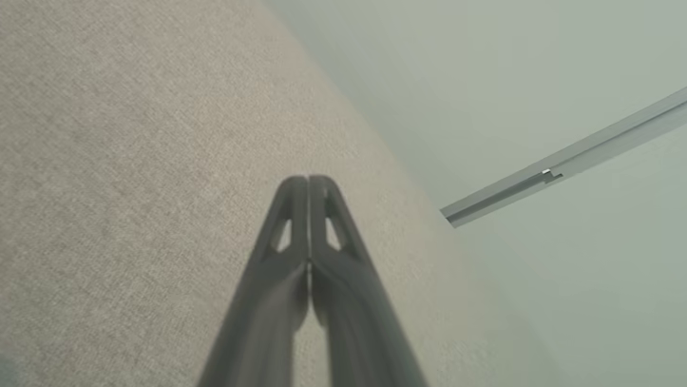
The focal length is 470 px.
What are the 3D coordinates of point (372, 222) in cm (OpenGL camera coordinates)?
(2.2, -2.1, -35.8)

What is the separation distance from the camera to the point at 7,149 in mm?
160

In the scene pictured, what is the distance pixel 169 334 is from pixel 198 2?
8.81 inches

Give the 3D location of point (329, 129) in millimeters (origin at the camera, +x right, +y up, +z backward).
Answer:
(-11, 52, -375)

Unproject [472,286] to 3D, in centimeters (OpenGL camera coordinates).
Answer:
(12.8, -9.2, -48.0)

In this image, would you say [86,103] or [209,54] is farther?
[209,54]

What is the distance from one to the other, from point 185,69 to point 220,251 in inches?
4.29

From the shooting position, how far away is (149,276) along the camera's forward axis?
188 millimetres

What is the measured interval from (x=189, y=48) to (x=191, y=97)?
0.04m

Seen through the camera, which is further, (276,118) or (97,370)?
(276,118)

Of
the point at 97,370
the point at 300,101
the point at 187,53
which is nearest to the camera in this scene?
the point at 97,370

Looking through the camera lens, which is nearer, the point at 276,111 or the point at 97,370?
the point at 97,370

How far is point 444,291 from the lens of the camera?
0.41m

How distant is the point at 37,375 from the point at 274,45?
0.954 ft

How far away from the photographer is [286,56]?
37.8cm

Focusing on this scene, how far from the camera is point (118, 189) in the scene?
0.19 m

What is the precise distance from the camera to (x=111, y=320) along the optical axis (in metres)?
0.17

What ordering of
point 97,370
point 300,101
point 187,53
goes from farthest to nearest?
point 300,101, point 187,53, point 97,370

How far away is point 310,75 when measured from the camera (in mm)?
399

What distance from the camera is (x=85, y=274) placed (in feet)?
0.55

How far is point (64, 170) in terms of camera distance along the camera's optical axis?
0.572ft

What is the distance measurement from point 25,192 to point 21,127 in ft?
0.09

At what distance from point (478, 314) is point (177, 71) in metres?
0.35
